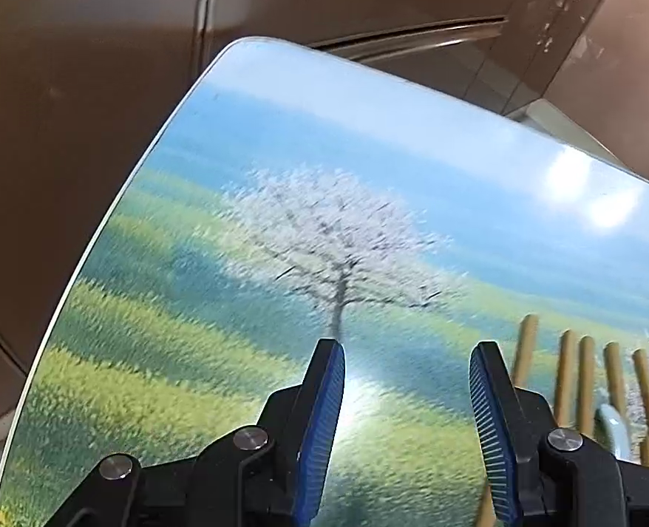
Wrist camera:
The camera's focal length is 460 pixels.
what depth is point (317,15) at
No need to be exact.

0.38 m

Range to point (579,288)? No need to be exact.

0.26 m

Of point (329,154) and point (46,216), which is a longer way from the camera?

Point (46,216)

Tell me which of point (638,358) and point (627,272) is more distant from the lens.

Point (627,272)

